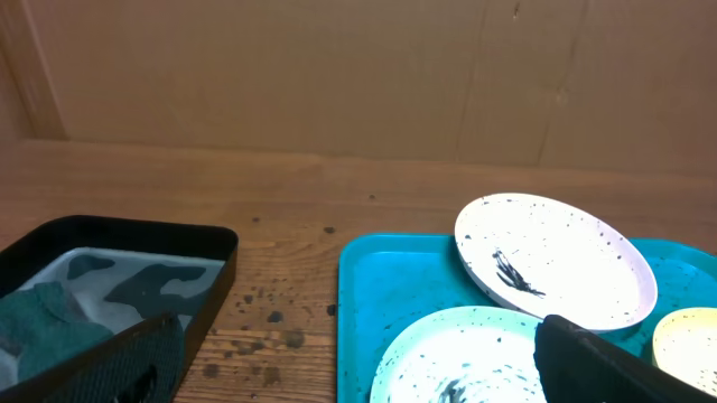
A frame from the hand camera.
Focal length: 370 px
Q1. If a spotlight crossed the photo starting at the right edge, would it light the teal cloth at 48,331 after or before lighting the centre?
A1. after

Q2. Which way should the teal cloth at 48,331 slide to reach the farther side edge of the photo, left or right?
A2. right

